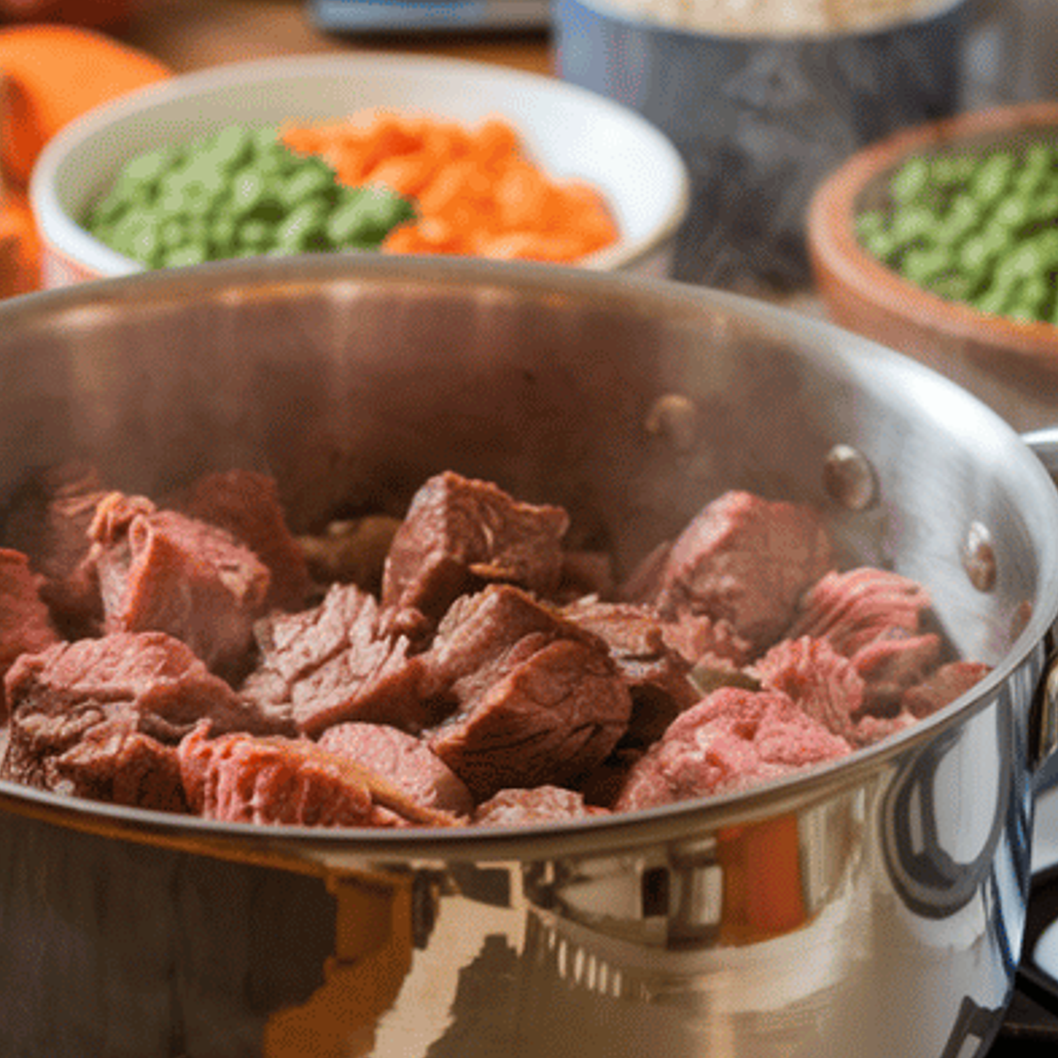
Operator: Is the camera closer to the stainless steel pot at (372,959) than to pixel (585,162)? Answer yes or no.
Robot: Yes
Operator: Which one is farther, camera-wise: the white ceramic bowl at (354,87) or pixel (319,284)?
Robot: white ceramic bowl at (354,87)
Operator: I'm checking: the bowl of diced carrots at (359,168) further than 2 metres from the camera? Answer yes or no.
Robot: No
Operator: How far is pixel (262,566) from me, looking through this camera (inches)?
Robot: 35
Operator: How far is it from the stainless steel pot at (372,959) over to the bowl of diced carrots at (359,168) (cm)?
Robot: 44
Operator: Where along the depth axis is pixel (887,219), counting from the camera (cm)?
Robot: 108
